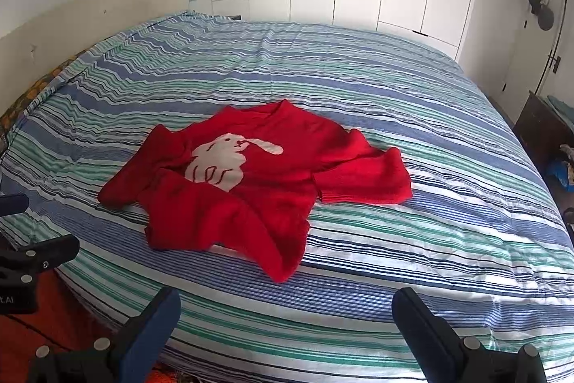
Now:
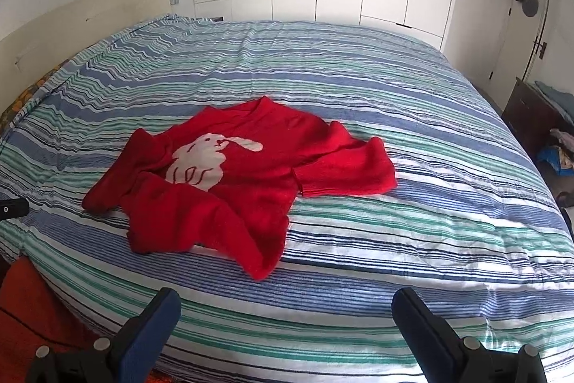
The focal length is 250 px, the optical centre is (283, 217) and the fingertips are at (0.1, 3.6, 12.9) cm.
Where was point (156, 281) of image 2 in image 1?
[174, 279]
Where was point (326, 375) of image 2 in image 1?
[339, 376]
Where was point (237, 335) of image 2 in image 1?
[255, 335]
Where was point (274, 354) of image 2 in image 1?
[290, 354]
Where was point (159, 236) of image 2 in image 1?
[178, 234]
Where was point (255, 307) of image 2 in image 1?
[274, 309]
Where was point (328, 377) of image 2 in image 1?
[341, 379]
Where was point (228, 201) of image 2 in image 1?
[248, 203]
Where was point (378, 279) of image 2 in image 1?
[391, 286]
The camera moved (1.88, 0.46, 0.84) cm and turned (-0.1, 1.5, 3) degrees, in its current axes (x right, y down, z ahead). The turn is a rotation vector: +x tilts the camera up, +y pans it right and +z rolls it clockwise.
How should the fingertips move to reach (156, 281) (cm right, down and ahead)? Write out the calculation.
Same point in image 1: (174, 279)
Lens distortion: too large to triangulate
Estimated depth: about 28.8 cm
Right of the camera: about -16.6 cm
Down from the camera: about 8.4 cm
From the fingertips = (right, down, depth) - fingertips = (-16.6, 8.4, 28.8) - (0.1, 3.6, 12.9) = (-16.7, 4.8, 15.9) cm
Would closing now pinch that exact spot? no
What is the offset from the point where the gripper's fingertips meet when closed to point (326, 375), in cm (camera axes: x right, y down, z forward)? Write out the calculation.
Same point in image 1: (339, 376)
Lens distortion: too large to triangulate
Estimated depth: about 21.1 cm
Right of the camera: about 4.3 cm
Down from the camera: about 15.8 cm
From the fingertips = (right, down, depth) - fingertips = (4.3, 15.8, 21.1) - (0.1, 3.6, 12.9) = (4.2, 12.2, 8.2) cm
Would closing now pinch that exact spot? no
